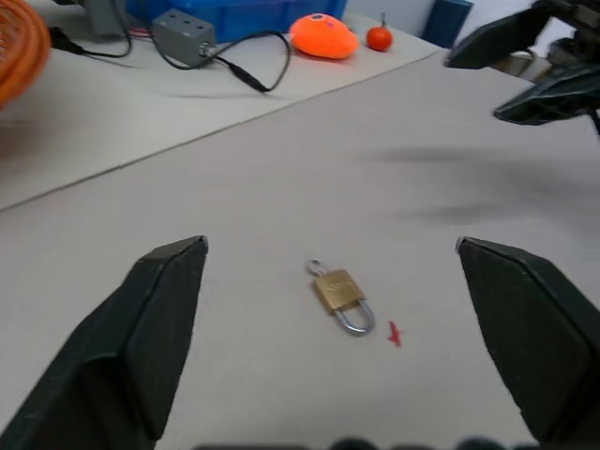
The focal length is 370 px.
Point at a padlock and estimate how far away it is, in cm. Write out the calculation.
Pixel: (338, 291)
Edge pixels: (313, 259), (368, 332)
Size in pixels = √((368 - 313)² + (332 - 259)²) = 91 px
Real size ≈ 5.6 cm
Distance = focal length · real size / size in pixels = 370 · 5.6 / 91 = 22.8 cm
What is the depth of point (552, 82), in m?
0.21
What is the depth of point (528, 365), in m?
0.07
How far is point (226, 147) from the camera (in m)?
0.31
